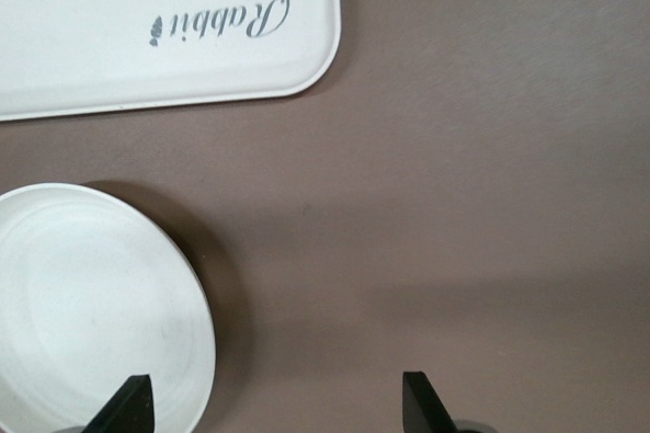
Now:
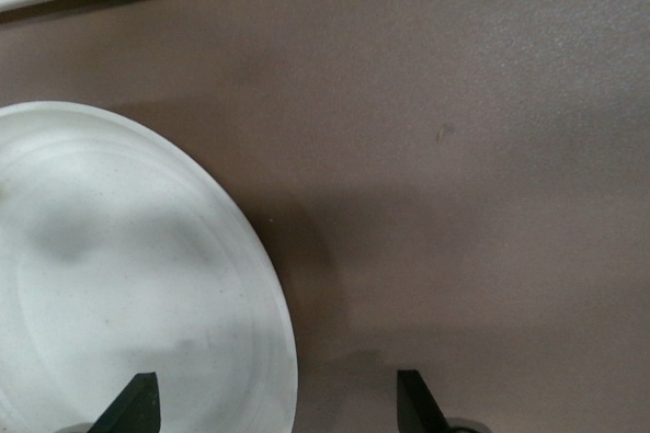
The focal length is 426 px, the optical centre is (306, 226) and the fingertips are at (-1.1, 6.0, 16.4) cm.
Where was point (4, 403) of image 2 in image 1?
[15, 379]
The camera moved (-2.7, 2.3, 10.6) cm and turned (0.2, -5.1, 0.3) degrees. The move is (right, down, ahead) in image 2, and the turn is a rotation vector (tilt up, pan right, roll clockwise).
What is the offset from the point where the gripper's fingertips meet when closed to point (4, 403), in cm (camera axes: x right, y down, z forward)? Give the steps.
Same point in image 1: (15, 379)
Lens distortion: small
Without the rotation = (15, 379) rotated by (-0.2, 5.1, -0.3) degrees = (68, 374)
Disparity in x = 68 - 4 = 64 px
Pixels from centre = 68 - 306 = -238 px
Depth = (focal length × move right - pixels from centre × move ahead) / disparity = (426 × (-2.7) - (-238) × 10.6) / 64 = (-1150.2 - (-2522.8)) / 64 = 1372.6 / 64 = 21.4 cm
Right of the camera ≈ -15.4 cm
Down from the camera ≈ 9.0 cm
Offset = (right, down, depth) - fingertips = (-15.4, 9.0, 21.4) - (-1.1, 6.0, 16.4) = (-14.3, 3.0, 5.0) cm
Would the fingertips close on that exact spot? no
